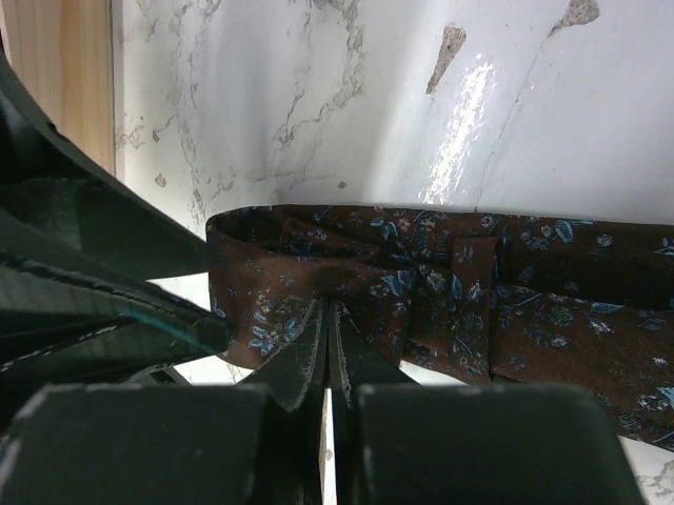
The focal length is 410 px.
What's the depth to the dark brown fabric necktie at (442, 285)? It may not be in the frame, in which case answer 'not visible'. 13.6 cm.
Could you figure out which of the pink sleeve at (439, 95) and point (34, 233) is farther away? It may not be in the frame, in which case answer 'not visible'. not visible
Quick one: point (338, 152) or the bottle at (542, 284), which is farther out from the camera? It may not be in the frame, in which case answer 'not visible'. not visible
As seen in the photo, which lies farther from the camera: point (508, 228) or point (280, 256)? Point (280, 256).
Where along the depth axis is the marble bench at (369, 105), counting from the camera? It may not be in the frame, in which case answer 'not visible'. 14.8 cm.
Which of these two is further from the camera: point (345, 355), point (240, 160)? Point (240, 160).
